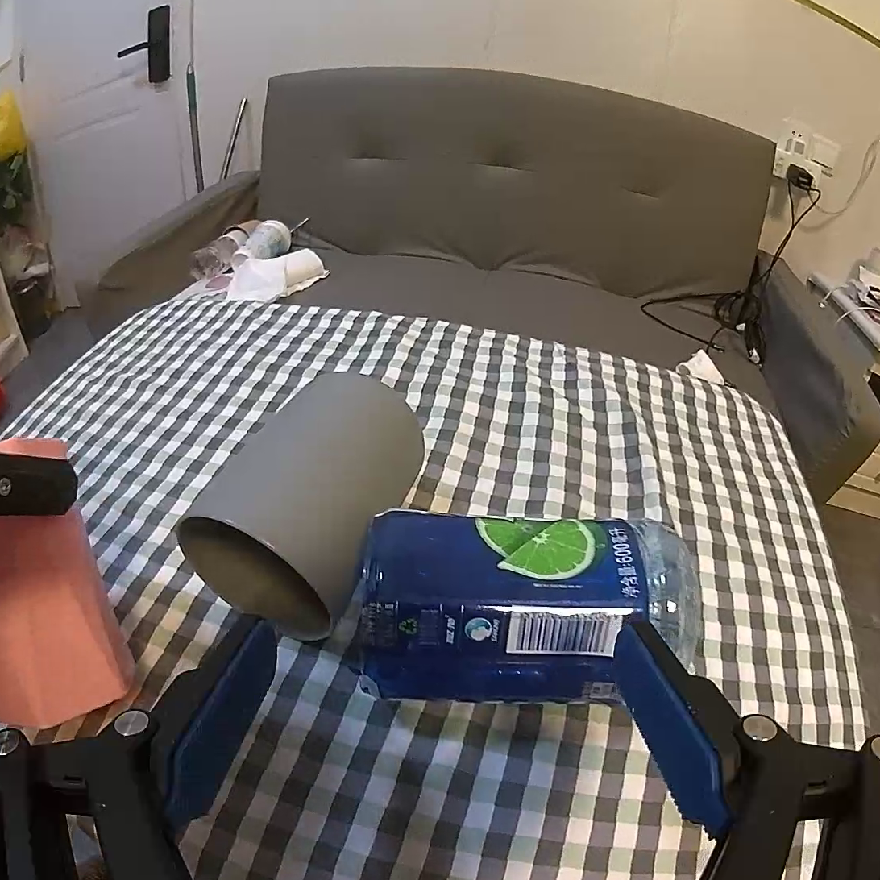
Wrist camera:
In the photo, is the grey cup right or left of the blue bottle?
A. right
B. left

B

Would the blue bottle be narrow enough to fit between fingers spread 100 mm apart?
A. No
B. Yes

B

